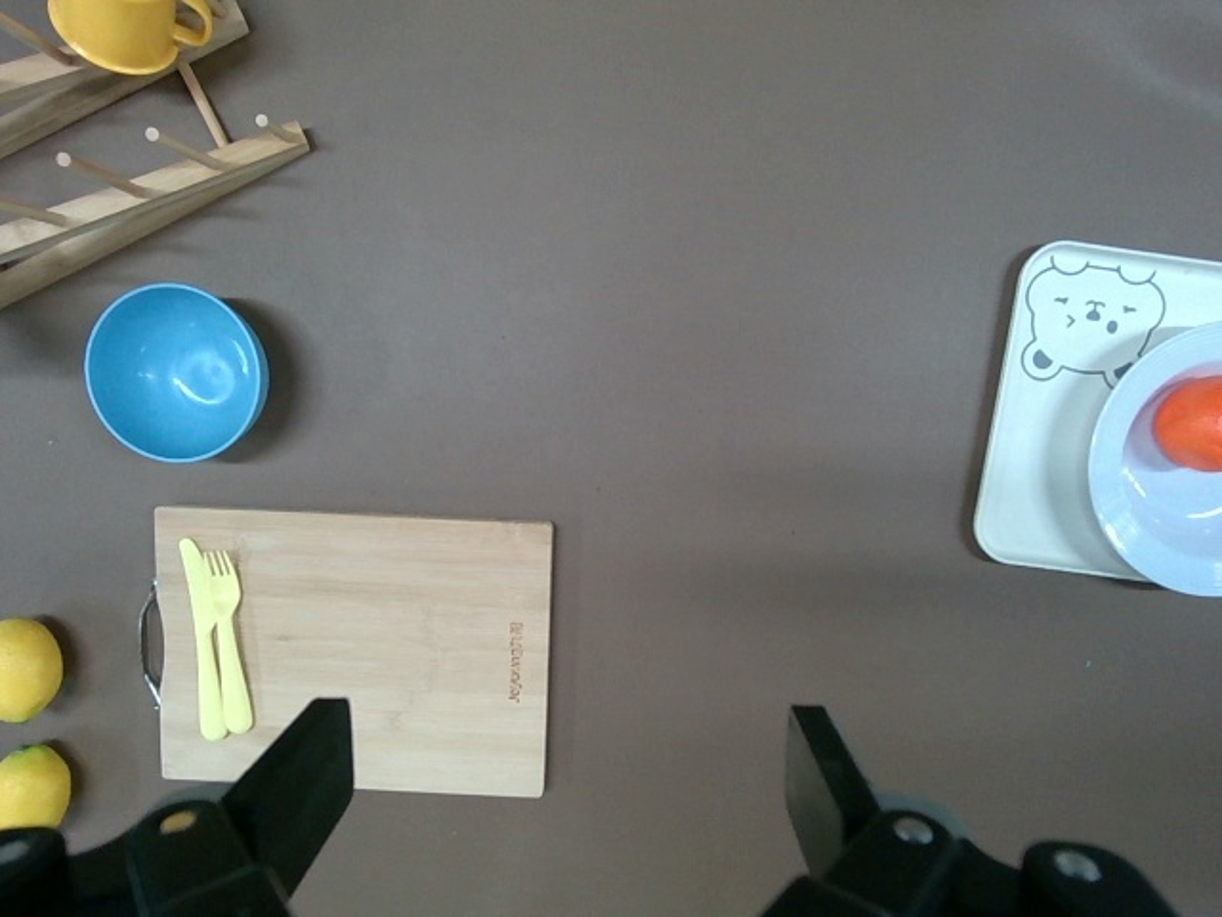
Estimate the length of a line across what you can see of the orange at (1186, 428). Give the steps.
Actual size ≈ 6.8 cm
Edge pixels: (1186, 381), (1186, 467)
Apparent size = 467 - 381 = 86 px
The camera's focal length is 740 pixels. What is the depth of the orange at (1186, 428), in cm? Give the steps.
Depth = focal length * actual size / apparent size = 740 * 6.8 / 86 = 58.5 cm
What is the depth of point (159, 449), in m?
0.57
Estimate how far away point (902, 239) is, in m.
0.60
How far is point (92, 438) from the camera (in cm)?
61.6
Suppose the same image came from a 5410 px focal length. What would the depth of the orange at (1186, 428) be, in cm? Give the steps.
Depth = focal length * actual size / apparent size = 5410 * 6.8 / 86 = 427.8 cm
